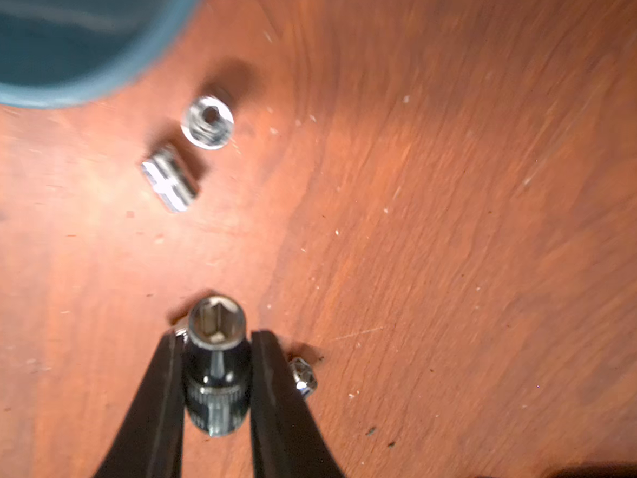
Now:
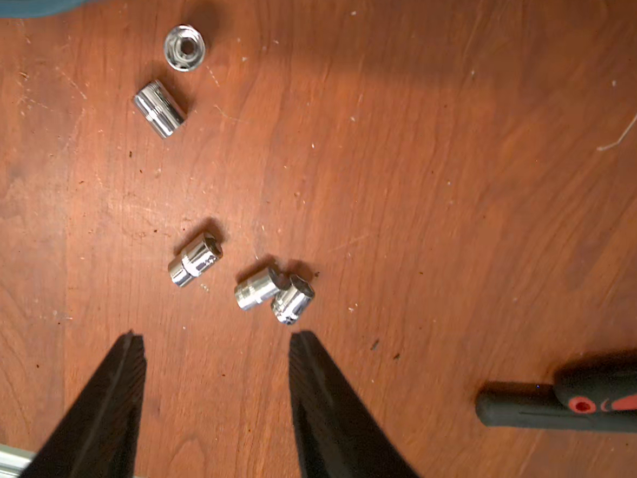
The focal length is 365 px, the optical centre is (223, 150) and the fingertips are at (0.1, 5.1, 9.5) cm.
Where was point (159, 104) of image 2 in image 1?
[172, 175]
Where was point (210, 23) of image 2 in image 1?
[239, 85]
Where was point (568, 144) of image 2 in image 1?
[613, 266]
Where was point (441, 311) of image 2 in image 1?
[446, 408]
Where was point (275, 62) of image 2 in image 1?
[308, 139]
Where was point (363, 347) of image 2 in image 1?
[359, 431]
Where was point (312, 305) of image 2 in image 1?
[311, 387]
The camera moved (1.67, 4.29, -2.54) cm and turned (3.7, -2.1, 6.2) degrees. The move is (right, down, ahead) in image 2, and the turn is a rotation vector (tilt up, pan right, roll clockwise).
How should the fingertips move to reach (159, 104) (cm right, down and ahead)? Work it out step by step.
In image 1: (172, 175)
Lens distortion: small
Corrected for the turn = (172, 175) rotated by (-3.7, 2.1, -6.2) degrees = (190, 203)
Parallax in y = 203 - 104 = 99 px
Pixels from centre = 203 - 150 = 53 px
Depth = (focal length * move down - pixels from centre * move ahead) / parallax = (365 * 4.29 - 53 * (-2.54)) / 99 = (1565.85 - (-134.62)) / 99 = 1700.47 / 99 = 17.2 cm
Right of the camera ~ -3.0 cm
Down from the camera ~ -2.0 cm
From the fingertips = (right, down, depth) - fingertips = (-3.0, -2.0, 17.2) - (0.1, 5.1, 9.5) = (-3.1, -7.1, 7.7) cm
Would the fingertips close on that exact spot? no
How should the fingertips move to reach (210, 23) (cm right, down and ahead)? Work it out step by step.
In image 1: (239, 85)
Lens distortion: small
Corrected for the turn = (239, 85) rotated by (-3.7, 2.1, -6.2) degrees = (246, 107)
Parallax in y = 107 - 23 = 84 px
Pixels from centre = 107 - 150 = -43 px
Depth = (focal length * move down - pixels from centre * move ahead) / parallax = (365 * 4.29 - (-43) * (-2.54)) / 84 = (1565.85 - 109.22) / 84 = 1456.63 / 84 = 17.3 cm
Right of the camera ~ -0.6 cm
Down from the camera ~ -5.7 cm
From the fingertips = (right, down, depth) - fingertips = (-0.6, -5.7, 17.3) - (0.1, 5.1, 9.5) = (-0.7, -10.8, 7.8) cm
Would the fingertips close on that exact spot? no
